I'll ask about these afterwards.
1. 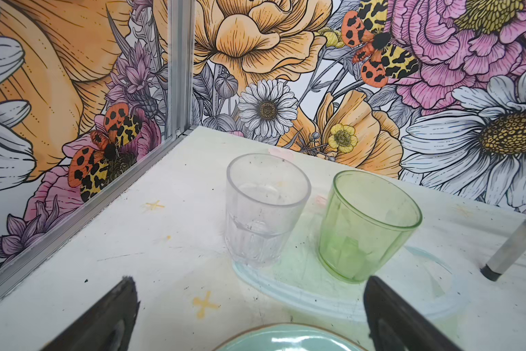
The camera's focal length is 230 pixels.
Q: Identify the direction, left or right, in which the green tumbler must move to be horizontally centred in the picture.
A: left
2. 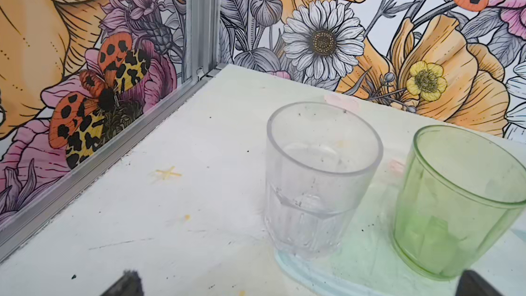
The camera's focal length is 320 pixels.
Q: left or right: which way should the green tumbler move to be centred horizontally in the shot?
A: left
